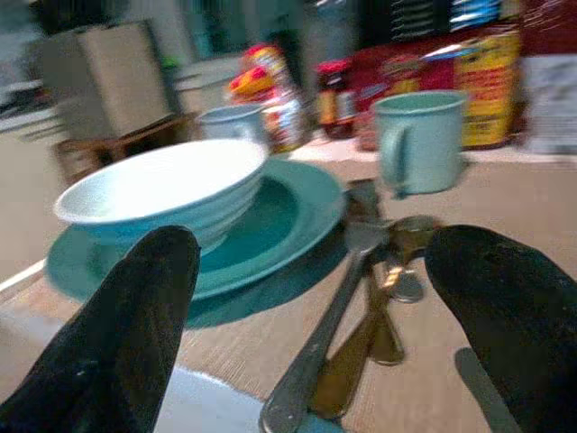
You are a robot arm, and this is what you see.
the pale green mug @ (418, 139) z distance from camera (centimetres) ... 29.9
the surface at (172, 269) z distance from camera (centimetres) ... 7.9
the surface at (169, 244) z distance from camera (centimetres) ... 8.3
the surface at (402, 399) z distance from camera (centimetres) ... 15.5
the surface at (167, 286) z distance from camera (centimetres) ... 7.6
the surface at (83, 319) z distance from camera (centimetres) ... 6.2
